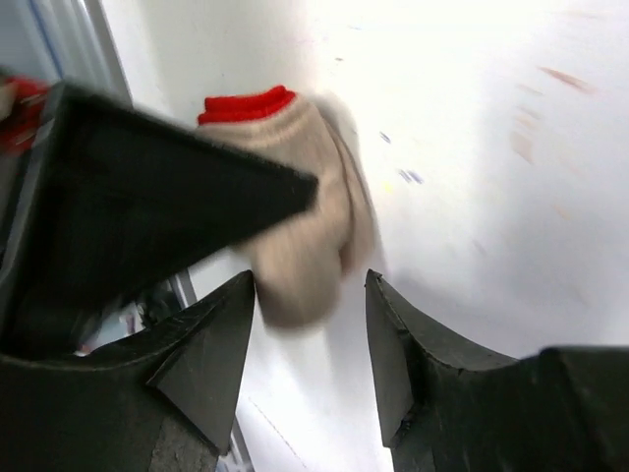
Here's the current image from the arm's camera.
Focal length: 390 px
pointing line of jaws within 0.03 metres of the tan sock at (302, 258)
yes
